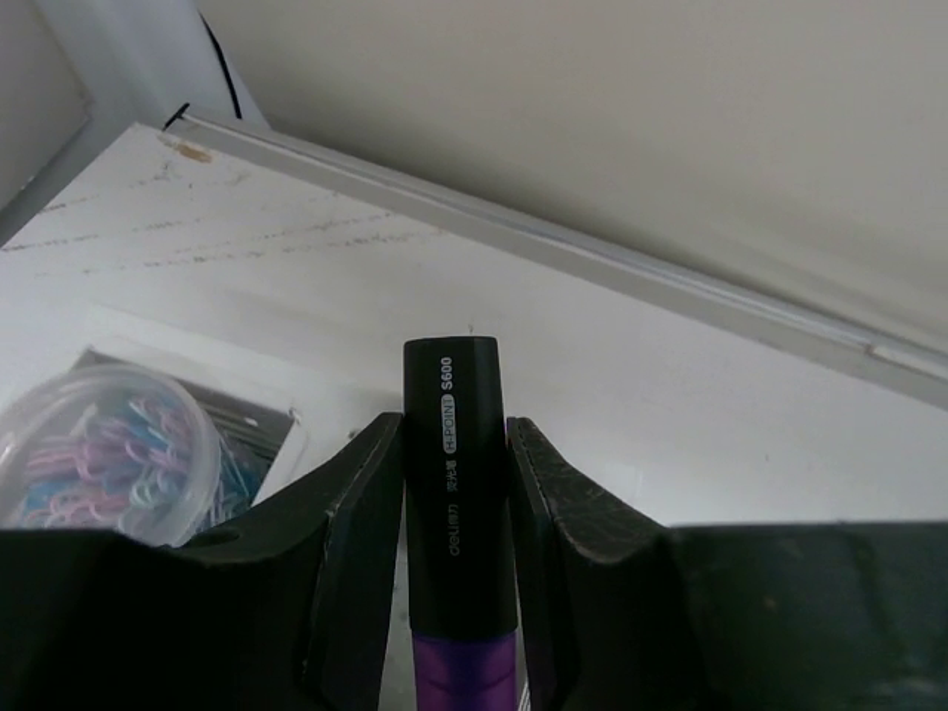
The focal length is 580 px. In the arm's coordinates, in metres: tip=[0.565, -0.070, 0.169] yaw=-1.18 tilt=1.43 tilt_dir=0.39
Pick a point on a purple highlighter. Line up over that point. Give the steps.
Purple highlighter: pixel (452, 504)
Where the gripper would land: (455, 426)
Offset right in the picture ≈ 0.000 m
Offset up in the picture ≈ -0.022 m
Picture right, in the arm's axes = (cos(yaw), sin(yaw)) = (cos(-1.18), sin(-1.18)) = (0.381, -0.925)
Picture up, in the arm's axes = (-sin(yaw), cos(yaw)) = (0.925, 0.381)
Move = offset right * picture right + offset up * picture up = 0.000 * (0.381, -0.925) + (-0.022) * (0.925, 0.381) = (-0.020, -0.008) m
Target = tip + move = (0.565, -0.070) + (-0.020, -0.008) = (0.545, -0.078) m
Distance to move = sqrt((-0.020)^2 + (-0.008)^2) = 0.022 m
Lined up already (within 0.02 m)? 0.022 >= 0.02, so no
